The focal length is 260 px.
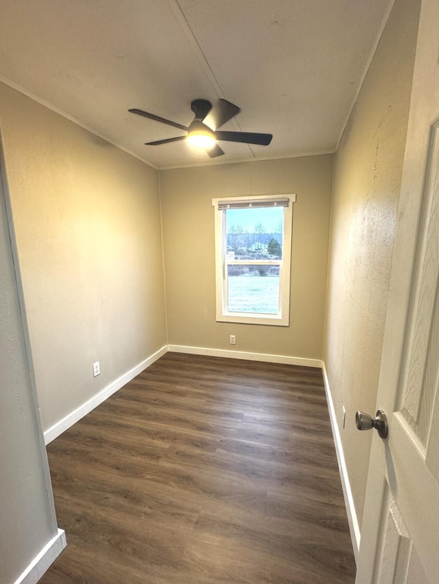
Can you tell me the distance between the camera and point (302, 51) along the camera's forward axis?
1.43 metres

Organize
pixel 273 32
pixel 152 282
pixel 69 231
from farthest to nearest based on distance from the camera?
pixel 152 282 → pixel 69 231 → pixel 273 32

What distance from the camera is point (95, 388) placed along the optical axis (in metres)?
2.50

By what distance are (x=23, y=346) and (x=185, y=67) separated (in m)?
1.73

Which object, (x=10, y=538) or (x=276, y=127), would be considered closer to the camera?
(x=10, y=538)

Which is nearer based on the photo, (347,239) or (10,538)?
(10,538)

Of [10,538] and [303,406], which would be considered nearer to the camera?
[10,538]

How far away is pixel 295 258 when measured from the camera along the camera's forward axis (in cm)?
312

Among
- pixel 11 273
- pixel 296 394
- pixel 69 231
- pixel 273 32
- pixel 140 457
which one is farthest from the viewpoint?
pixel 296 394

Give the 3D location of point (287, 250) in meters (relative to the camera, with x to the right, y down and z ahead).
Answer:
(0.83, -0.50, 3.12)

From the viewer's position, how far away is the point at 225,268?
11.3 feet

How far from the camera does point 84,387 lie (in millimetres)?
2381

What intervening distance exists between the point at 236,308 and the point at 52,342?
84.4 inches

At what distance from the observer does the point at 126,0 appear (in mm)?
1173

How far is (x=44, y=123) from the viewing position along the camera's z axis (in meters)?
1.95

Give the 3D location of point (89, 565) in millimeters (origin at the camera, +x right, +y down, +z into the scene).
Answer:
(-602, 1275, 1197)

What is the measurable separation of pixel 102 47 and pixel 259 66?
874 mm

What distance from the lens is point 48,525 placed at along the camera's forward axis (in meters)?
1.20

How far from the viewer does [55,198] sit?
205 centimetres

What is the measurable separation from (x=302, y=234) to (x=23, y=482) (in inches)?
120

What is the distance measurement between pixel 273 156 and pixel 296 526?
3.23 meters

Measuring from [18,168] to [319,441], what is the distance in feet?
9.53

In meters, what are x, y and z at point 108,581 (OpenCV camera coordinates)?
(-0.49, 1.28, 1.14)
